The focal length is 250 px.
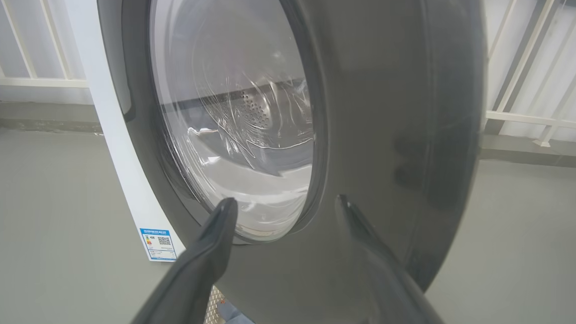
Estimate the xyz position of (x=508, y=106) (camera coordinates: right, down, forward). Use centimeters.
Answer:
(112.7, -28.2, 121.4)

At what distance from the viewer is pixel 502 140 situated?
128.6 centimetres

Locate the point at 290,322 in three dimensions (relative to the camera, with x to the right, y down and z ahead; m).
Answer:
(0.002, 0.147, 0.227)

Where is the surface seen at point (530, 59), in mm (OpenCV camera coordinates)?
(1127, -478, 1085)

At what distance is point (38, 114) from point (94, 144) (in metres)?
0.31

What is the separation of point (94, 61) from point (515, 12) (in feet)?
5.02

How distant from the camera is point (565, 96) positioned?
1120 millimetres

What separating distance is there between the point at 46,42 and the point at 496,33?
6.243ft

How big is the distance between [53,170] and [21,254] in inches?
17.02

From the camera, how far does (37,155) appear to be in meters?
1.02

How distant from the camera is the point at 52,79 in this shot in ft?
3.40

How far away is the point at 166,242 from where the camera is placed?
0.57 metres

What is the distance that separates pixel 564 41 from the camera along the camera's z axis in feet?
3.32

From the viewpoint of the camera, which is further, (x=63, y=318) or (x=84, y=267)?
(x=84, y=267)

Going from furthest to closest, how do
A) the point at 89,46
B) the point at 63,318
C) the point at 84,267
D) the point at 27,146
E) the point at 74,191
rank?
the point at 27,146 → the point at 74,191 → the point at 84,267 → the point at 63,318 → the point at 89,46

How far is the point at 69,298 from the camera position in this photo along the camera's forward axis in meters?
0.53

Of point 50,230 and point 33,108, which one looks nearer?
point 50,230

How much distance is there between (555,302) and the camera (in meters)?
0.57

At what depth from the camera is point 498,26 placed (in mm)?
1046

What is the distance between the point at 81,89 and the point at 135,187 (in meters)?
1.00

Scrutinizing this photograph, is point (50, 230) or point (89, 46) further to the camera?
point (50, 230)

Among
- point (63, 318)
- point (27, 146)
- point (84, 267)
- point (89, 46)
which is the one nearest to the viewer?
point (89, 46)

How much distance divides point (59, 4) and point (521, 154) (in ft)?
6.97
